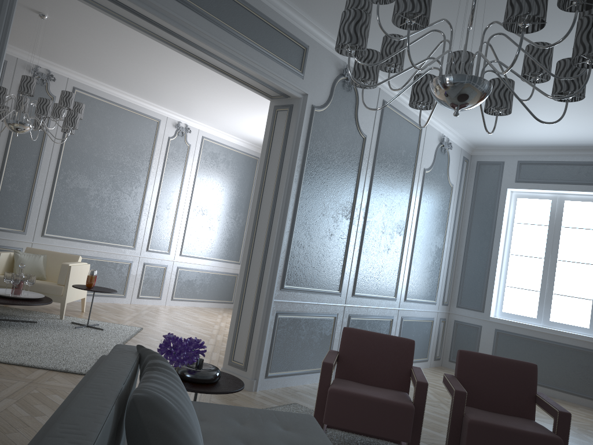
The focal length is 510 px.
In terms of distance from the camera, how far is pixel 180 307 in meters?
7.54

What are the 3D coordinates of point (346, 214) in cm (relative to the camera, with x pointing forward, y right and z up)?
(445, 43, -1)

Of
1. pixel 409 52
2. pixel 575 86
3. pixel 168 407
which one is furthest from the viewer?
pixel 575 86

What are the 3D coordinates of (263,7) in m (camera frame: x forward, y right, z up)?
(3.48, -0.23, 1.40)

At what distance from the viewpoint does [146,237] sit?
7.17 m

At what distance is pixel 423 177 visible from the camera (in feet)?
18.1

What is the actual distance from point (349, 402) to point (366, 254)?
2231mm

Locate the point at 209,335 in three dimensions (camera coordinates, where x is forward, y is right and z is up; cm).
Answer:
(565, -96, -134)

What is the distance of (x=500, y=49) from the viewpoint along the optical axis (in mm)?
3753

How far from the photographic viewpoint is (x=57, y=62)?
590cm

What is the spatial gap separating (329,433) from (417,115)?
342cm

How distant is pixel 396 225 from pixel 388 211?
228mm

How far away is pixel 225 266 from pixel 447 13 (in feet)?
19.2

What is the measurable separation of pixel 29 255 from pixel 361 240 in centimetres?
350

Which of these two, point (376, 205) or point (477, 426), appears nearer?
point (477, 426)

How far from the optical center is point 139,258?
280 inches

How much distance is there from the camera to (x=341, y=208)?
14.4ft

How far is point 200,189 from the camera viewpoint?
784 centimetres

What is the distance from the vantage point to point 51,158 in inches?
239

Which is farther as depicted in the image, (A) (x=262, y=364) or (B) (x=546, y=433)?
(A) (x=262, y=364)

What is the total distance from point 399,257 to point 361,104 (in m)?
1.67

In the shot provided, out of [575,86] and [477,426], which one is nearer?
[575,86]

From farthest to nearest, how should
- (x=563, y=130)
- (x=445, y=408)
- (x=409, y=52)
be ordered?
(x=563, y=130) → (x=445, y=408) → (x=409, y=52)
